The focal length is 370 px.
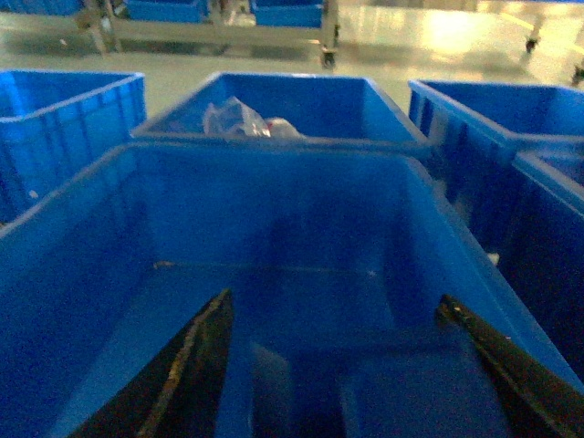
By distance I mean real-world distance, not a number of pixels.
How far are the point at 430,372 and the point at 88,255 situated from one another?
0.331 m

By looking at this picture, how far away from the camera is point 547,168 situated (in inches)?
14.59

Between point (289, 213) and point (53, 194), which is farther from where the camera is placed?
point (289, 213)

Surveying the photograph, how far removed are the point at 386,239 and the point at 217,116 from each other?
0.411m

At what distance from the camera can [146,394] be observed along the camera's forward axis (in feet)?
0.209

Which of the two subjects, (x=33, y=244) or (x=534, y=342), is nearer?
(x=534, y=342)

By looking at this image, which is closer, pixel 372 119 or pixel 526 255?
pixel 526 255

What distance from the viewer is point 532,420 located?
64 millimetres

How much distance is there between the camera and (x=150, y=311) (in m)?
0.401

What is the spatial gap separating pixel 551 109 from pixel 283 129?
60.5cm

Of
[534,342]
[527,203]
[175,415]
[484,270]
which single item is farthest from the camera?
[527,203]

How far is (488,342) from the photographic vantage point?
7.7cm

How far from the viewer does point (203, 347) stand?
0.258 feet

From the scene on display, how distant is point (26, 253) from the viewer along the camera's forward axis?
0.838 feet

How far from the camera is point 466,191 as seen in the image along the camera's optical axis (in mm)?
539

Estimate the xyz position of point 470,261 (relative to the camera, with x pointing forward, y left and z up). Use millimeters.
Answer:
(236, -109, -22)

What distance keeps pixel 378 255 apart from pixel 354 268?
0.036 metres

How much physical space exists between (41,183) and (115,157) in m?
0.239

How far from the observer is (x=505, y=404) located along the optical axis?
2.76 inches

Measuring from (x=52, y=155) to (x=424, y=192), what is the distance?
0.518m

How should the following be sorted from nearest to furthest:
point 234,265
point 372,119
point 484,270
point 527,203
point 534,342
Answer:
1. point 534,342
2. point 484,270
3. point 527,203
4. point 234,265
5. point 372,119

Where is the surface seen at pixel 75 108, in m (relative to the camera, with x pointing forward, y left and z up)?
(0.582, 0.353, 0.190)

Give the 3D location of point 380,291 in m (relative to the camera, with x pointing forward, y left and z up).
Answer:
(0.431, -0.095, -0.074)
